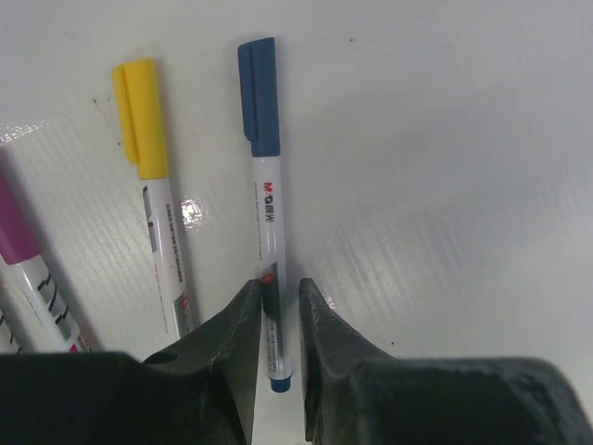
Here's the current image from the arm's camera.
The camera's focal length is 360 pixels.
Estimate the distance between the camera and the blue-capped white pen at 256,55. -> Looking through the camera, the blue-capped white pen at 256,55 is about 12.3 centimeters away.
What is the real-world size of the yellow cap at 134,78 at its longest? -> Along its longest axis, the yellow cap at 134,78 measures 3.9 centimeters.
Is the breadth of the yellow cap at 134,78 smaller than 3.2 centimeters? Yes or no? -> Yes
how far is it the yellow cap at 134,78 to the blue-capped white pen at 256,55 -> The straight-line distance between the yellow cap at 134,78 and the blue-capped white pen at 256,55 is 4.1 centimeters.
